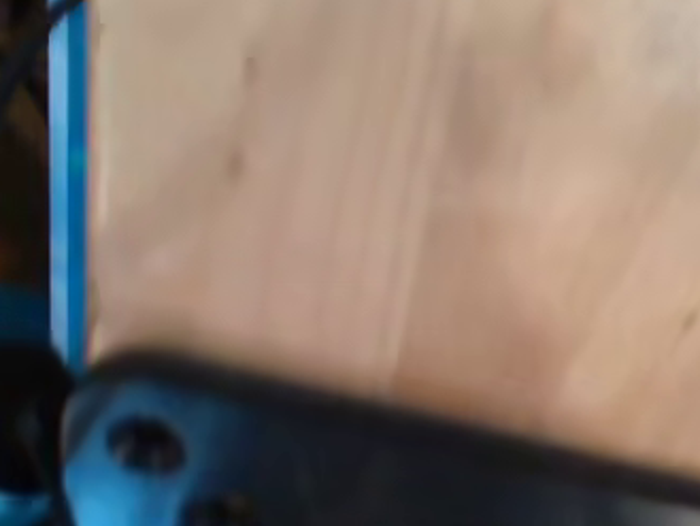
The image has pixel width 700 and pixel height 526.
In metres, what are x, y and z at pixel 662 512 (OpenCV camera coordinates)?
(0.042, 0.034, 0.173)

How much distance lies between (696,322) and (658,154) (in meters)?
0.025

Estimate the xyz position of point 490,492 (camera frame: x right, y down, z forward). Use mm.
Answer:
(19, 32, 176)

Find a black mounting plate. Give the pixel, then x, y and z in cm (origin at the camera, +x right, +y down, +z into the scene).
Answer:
(428, 467), at (1.1, 2.8, 17.6)

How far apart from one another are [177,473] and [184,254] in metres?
0.036

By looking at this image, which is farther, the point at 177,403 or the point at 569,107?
the point at 177,403

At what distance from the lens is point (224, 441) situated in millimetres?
181

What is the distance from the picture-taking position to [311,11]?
0.144 metres

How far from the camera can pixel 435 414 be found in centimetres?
17.7

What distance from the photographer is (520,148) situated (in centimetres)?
15.0

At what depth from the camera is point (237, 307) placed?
17.2cm

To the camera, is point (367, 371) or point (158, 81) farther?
point (367, 371)

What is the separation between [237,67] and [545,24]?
0.036 m

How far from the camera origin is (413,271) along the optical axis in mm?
163

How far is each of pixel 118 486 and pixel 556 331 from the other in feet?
0.228

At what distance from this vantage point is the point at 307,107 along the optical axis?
5.97 inches

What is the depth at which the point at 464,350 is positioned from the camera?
6.67 inches
